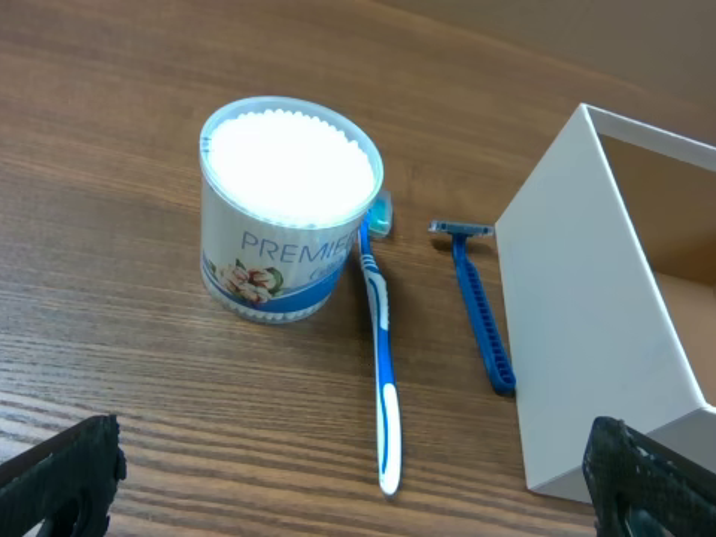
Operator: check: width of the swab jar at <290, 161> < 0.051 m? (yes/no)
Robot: No.
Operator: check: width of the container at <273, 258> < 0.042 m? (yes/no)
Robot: No.
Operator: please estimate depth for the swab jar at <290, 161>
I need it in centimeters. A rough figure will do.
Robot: 21 cm.
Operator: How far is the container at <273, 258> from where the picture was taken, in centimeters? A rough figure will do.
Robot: 21 cm.
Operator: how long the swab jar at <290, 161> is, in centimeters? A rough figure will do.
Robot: 11 cm.
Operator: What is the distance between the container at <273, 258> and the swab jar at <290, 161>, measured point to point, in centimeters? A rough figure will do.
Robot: 4 cm.
